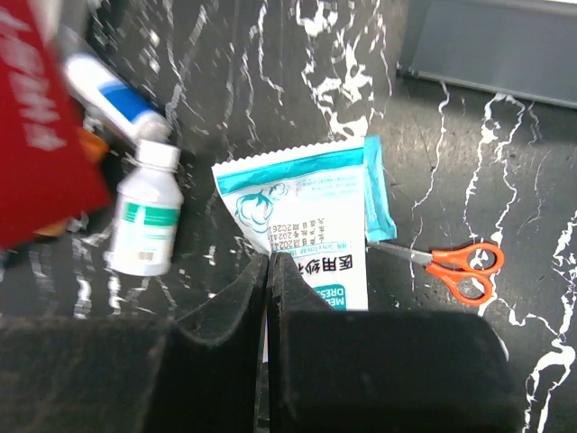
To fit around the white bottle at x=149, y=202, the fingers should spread 0.045 m.
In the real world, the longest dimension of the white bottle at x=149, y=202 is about 0.099 m.
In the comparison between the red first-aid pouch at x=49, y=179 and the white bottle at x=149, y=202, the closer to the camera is the red first-aid pouch.
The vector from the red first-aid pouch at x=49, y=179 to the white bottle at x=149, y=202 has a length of 0.114 m.
